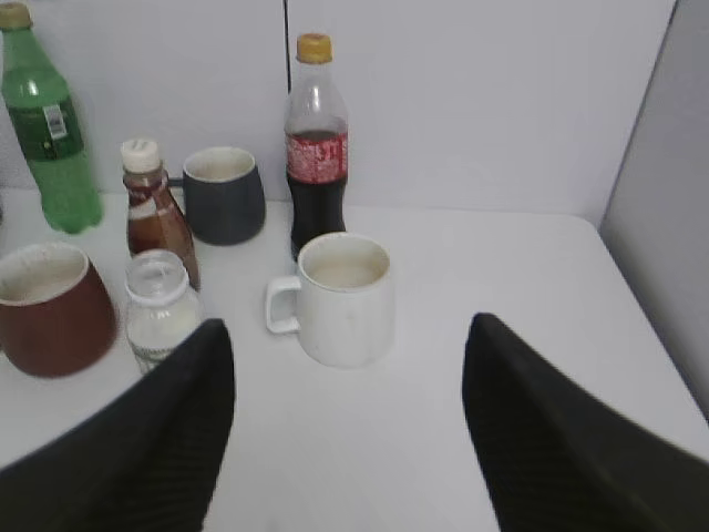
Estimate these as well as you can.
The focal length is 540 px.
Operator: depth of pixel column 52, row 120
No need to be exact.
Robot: about 54 cm
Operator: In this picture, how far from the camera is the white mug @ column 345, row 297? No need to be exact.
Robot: about 43 cm
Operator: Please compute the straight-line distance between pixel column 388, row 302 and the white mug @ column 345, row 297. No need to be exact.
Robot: about 5 cm
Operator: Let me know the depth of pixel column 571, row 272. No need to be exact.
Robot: about 58 cm
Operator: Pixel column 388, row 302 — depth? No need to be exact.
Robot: about 46 cm
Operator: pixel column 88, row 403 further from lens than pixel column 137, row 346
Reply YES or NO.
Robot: YES
